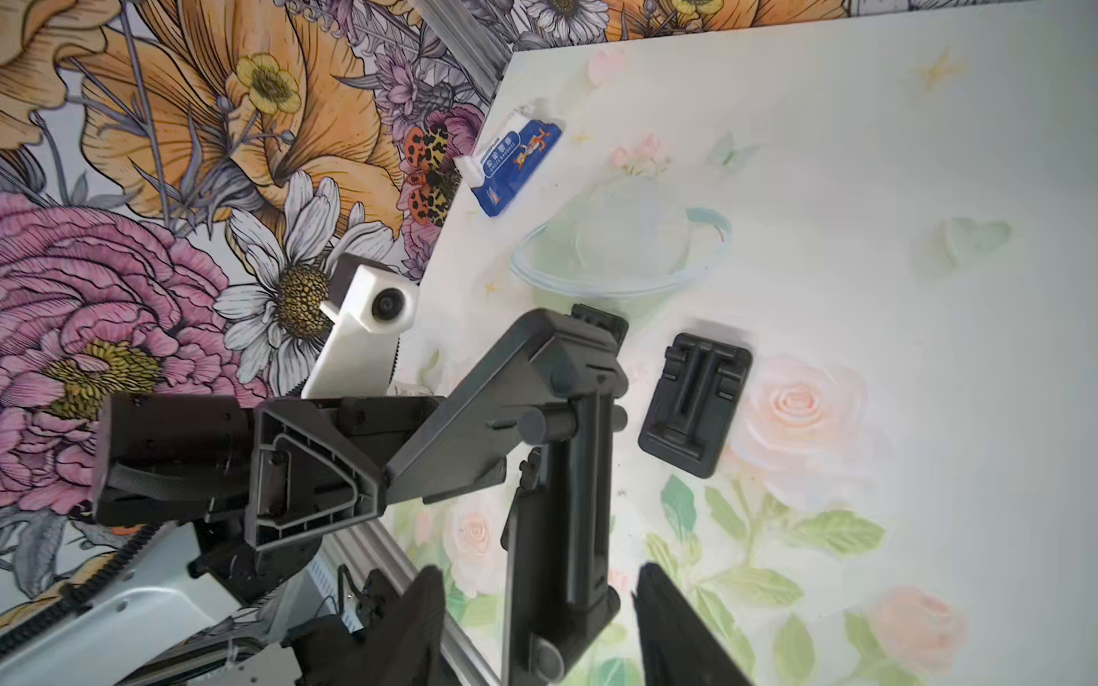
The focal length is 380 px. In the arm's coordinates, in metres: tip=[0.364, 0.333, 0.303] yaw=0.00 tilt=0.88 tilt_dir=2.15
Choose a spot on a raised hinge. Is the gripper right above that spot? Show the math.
Raised hinge: pixel (546, 425)
Going straight down, the gripper lands at: (728, 494)
Gap right in the picture ≈ -0.010 m
Gap up in the picture ≈ 0.036 m
Picture right, in the arm's axes = (cos(yaw), sin(yaw)) = (cos(0.00), sin(0.00)) = (1.000, 0.000)
Picture up, in the arm's axes = (-sin(yaw), cos(yaw)) = (0.000, 1.000)
Move = gap right × picture right + gap up × picture up = -0.010 × (1.000, 0.000) + 0.036 × (0.000, 1.000) = (-0.010, 0.036) m
Goal = tip + move = (0.364, 0.333) + (-0.010, 0.036) = (0.354, 0.369) m
Distance to move = √((-0.010)² + 0.036²) = 0.037 m
Lined up (within 0.02 m)? 0.037 ≥ 0.02, so no
